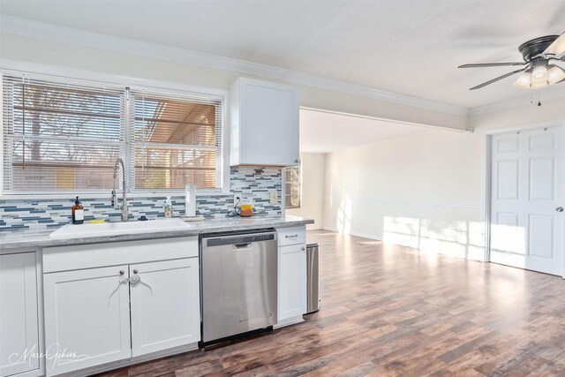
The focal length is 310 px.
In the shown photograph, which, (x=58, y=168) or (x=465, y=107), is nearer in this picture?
(x=58, y=168)

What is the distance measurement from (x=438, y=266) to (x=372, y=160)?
3.23 m

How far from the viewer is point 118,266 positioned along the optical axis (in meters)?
1.99

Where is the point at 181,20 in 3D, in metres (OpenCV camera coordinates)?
(-0.74, -1.23, 2.32)

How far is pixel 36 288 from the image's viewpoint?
1834 millimetres

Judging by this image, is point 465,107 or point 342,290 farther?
point 465,107

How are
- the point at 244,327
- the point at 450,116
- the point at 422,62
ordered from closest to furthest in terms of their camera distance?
1. the point at 244,327
2. the point at 422,62
3. the point at 450,116

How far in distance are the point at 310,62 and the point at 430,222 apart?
4.17 m

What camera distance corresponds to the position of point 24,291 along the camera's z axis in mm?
1810

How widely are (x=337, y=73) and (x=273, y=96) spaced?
907 millimetres

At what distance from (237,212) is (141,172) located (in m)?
0.91

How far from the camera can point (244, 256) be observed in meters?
2.39

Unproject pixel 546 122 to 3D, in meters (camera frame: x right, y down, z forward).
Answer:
(3.47, -0.87, 4.14)

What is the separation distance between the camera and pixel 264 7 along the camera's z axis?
84.4 inches

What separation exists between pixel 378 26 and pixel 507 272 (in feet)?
12.7

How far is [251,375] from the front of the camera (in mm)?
1995

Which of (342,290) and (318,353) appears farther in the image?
(342,290)

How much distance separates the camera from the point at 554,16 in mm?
2207

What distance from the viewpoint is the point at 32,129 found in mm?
2369

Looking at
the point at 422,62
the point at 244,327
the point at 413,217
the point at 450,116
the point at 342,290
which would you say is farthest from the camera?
the point at 413,217

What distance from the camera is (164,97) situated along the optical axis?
2.81 metres

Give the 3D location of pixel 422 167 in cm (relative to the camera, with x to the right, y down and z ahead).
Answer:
(269, -41, 604)

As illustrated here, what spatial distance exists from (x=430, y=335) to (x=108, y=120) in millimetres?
3155
